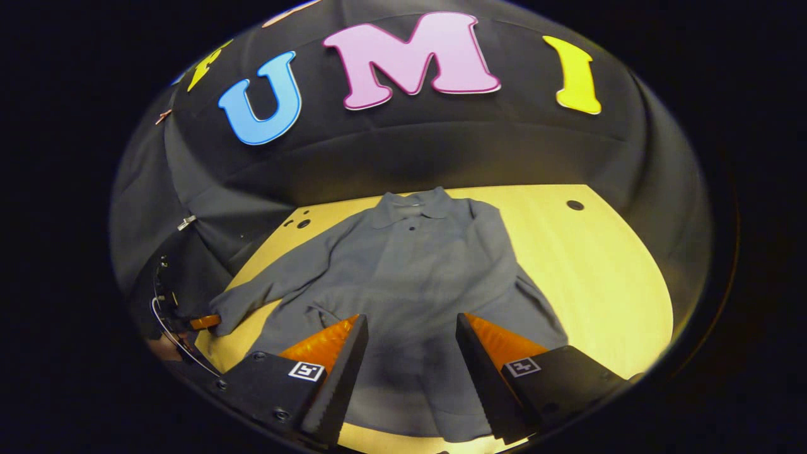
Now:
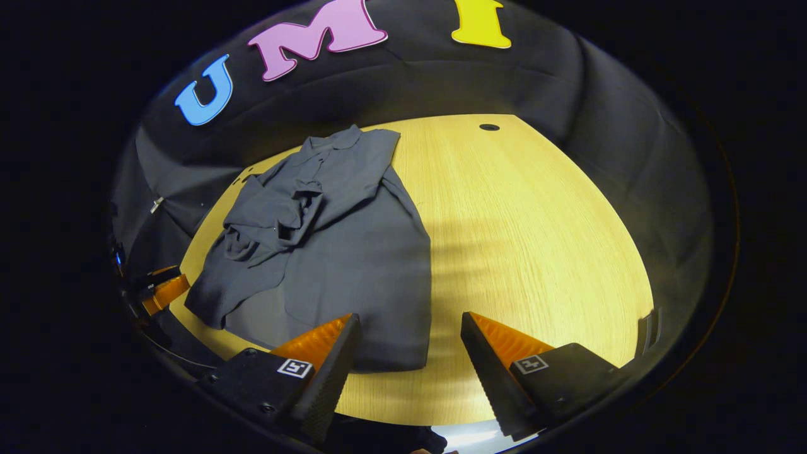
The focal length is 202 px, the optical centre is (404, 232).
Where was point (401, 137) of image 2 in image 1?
[500, 210]
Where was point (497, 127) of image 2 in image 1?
[582, 206]
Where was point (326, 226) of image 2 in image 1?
hidden
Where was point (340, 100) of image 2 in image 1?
[431, 155]
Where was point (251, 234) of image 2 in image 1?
hidden
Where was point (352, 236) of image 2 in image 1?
hidden
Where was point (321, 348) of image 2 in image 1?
on the gripper
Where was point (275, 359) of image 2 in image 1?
on the gripper
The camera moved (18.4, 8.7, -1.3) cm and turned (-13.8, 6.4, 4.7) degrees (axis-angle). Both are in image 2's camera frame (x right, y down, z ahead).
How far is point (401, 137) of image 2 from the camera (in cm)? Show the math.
In image 1: (500, 210)
Lens distortion: too large to triangulate
Depth by eye ≈ 46.8 cm
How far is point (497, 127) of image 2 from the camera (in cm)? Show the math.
In image 1: (582, 206)
Lens distortion: too large to triangulate
Depth by eye ≈ 43.1 cm
